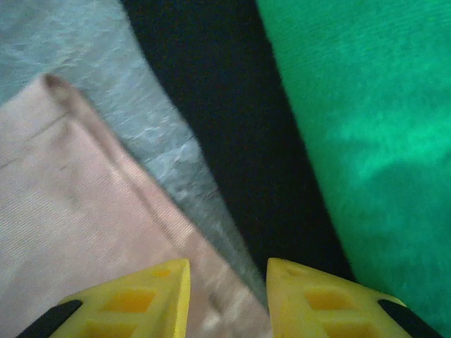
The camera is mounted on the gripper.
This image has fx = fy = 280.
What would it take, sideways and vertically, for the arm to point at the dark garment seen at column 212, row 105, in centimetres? left by 0.6, up by 4.8
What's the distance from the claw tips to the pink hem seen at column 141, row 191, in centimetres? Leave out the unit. 4.3
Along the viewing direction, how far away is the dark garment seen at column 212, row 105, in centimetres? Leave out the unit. 10.3
